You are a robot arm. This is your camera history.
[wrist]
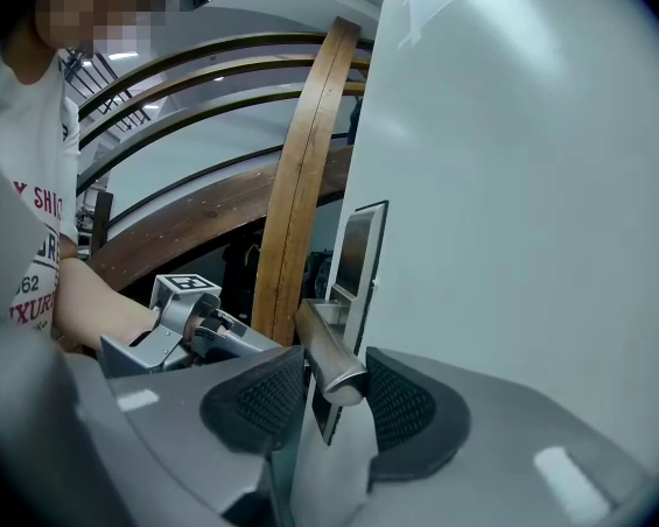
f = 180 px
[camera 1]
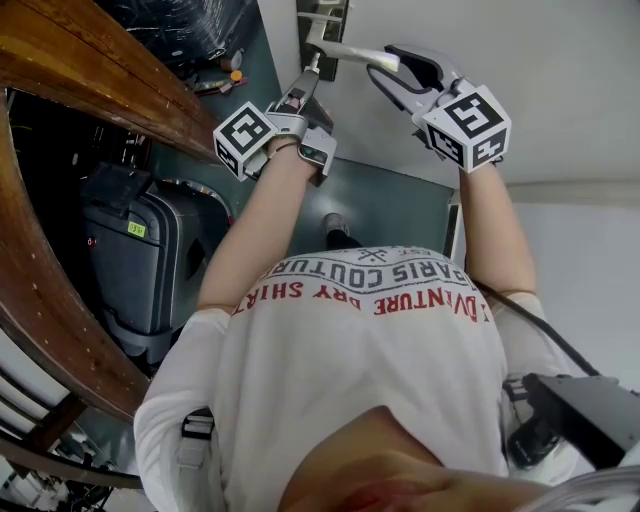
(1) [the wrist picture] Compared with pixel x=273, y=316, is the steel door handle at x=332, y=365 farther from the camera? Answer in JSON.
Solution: {"result": false}
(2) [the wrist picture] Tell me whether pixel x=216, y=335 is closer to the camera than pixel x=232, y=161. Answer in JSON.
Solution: {"result": true}
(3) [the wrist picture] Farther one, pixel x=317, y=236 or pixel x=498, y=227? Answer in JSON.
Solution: {"result": "pixel x=317, y=236"}
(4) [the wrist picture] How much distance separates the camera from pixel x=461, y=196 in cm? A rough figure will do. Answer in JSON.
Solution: {"result_cm": 9}
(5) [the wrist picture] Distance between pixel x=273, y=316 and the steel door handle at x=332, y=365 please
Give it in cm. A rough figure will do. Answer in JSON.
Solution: {"result_cm": 55}
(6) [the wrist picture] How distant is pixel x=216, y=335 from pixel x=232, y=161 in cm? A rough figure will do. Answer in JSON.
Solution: {"result_cm": 215}
